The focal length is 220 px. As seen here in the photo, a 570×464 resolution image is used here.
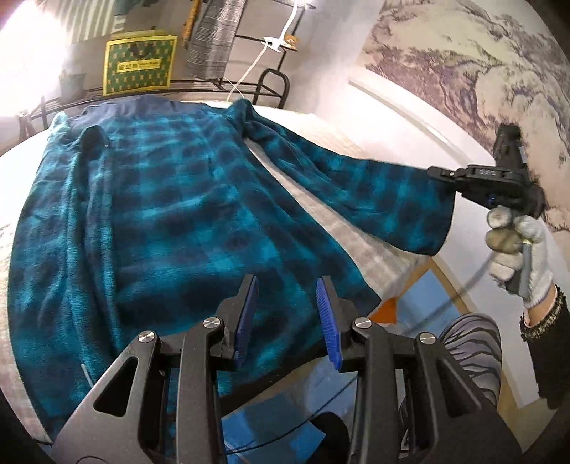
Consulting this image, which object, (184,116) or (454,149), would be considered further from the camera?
(454,149)

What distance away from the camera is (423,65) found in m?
0.76

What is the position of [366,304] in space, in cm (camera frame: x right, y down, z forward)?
(9.2, 8.6, 22.6)

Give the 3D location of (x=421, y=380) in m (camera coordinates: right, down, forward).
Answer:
(0.049, 0.055, 0.053)

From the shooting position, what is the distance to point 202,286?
183 mm

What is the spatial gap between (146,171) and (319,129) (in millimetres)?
572

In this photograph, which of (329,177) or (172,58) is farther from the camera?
(172,58)

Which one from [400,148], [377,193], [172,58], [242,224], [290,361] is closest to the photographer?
[290,361]

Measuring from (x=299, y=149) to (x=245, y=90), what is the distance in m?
1.19

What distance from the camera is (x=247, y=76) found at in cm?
133.9

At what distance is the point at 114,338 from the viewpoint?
11.9 centimetres

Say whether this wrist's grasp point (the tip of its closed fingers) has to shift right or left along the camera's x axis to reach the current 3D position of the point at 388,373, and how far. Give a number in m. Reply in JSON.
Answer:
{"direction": "right", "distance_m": 0.034}

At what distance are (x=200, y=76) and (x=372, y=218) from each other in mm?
938

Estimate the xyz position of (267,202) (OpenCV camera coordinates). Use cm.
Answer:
(-2.4, -3.3, 28.7)

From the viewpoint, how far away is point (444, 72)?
2.241 feet

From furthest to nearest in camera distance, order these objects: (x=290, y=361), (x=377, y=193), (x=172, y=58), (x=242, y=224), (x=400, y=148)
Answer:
(x=400, y=148) > (x=172, y=58) > (x=377, y=193) > (x=242, y=224) > (x=290, y=361)

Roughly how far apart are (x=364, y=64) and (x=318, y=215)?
1.30 meters

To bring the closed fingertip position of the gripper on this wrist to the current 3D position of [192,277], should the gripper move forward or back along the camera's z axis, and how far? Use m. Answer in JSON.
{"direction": "forward", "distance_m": 0.052}

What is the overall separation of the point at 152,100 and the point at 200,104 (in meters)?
0.13

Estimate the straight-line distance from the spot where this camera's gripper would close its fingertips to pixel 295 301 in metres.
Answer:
0.09

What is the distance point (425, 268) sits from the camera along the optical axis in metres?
0.93

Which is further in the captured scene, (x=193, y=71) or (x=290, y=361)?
(x=193, y=71)

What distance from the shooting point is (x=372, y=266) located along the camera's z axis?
316mm

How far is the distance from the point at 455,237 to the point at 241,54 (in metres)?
1.78

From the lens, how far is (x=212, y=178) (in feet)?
0.99

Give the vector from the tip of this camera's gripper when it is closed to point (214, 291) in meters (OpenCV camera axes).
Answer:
(-0.063, 0.023, 0.055)

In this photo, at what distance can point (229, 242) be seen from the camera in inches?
9.19
